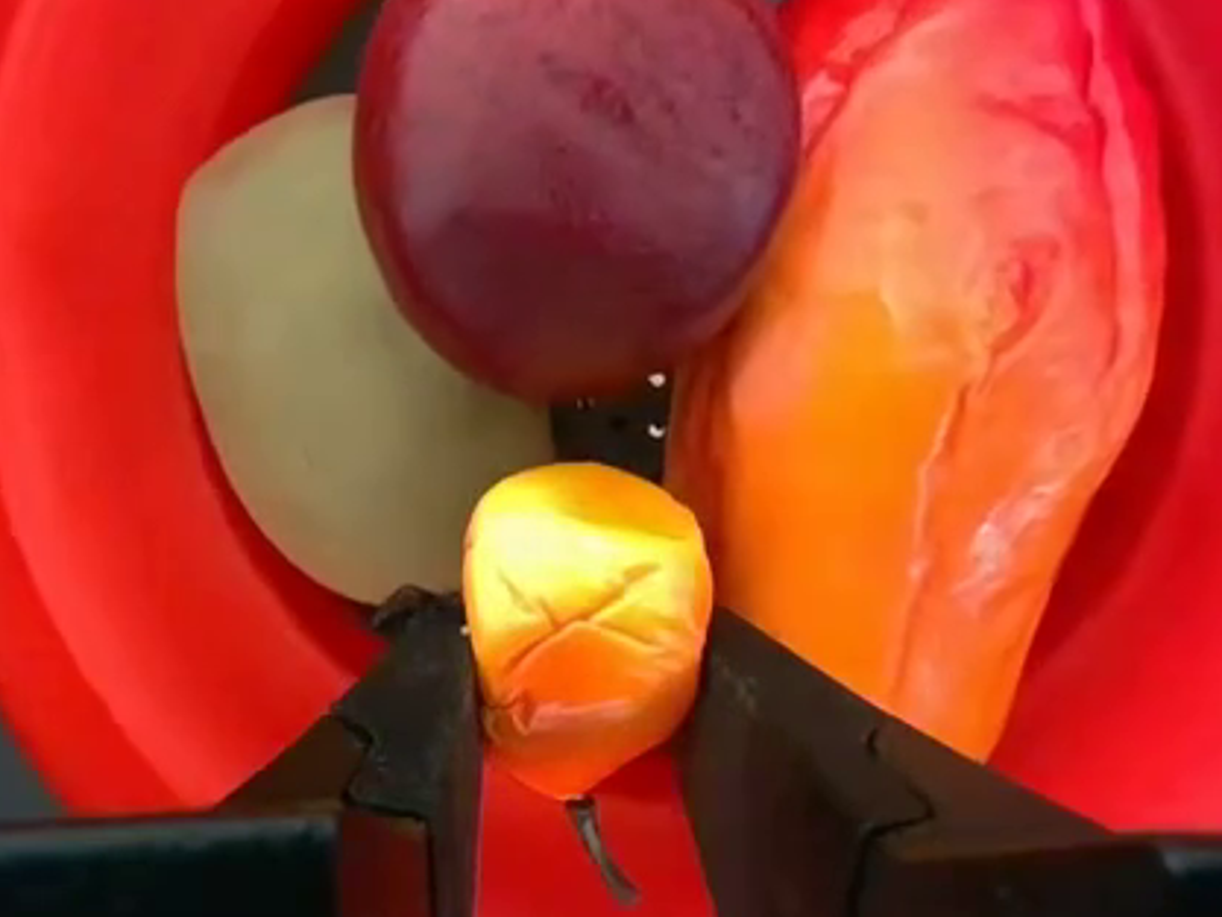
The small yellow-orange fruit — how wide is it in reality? 2.3 cm
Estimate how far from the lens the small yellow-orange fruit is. 9.0 cm
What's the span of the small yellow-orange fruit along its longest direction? 3.4 cm
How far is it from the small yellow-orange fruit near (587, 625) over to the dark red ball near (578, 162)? 4.2 cm
